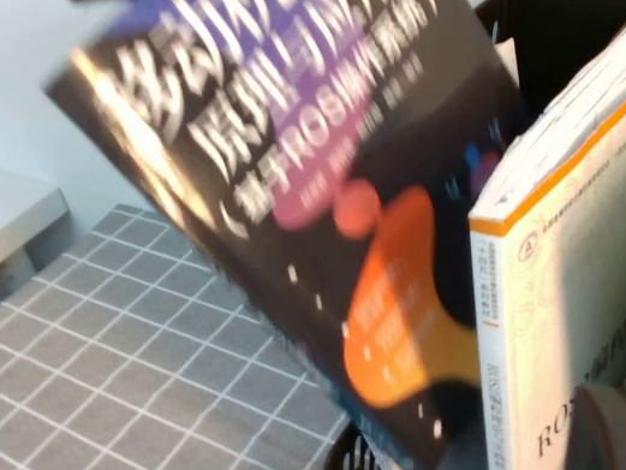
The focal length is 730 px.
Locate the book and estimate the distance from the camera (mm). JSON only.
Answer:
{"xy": [314, 155], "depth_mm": 282}

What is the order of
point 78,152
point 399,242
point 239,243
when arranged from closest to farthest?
point 239,243 → point 399,242 → point 78,152

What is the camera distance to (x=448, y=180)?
0.333 meters

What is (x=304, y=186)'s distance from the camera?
280mm

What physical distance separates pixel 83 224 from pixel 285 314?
52.2 cm

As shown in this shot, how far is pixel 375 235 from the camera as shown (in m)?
0.304

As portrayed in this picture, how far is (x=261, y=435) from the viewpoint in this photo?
1.679ft

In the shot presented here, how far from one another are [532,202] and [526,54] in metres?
0.244

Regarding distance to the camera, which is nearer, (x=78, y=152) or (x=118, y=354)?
(x=118, y=354)

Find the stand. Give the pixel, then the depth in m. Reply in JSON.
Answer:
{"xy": [577, 11], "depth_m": 0.445}

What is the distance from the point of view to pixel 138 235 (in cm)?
71.8

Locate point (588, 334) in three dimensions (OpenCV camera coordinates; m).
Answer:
(0.135, 0.049, 0.355)

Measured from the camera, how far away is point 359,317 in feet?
0.990

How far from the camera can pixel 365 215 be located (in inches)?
11.83

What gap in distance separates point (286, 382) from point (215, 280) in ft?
0.466

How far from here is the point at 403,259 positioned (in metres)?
0.316

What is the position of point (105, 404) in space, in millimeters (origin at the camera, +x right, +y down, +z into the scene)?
(-156, 127, 554)

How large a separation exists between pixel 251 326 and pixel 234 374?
52 mm

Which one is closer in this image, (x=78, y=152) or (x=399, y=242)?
(x=399, y=242)
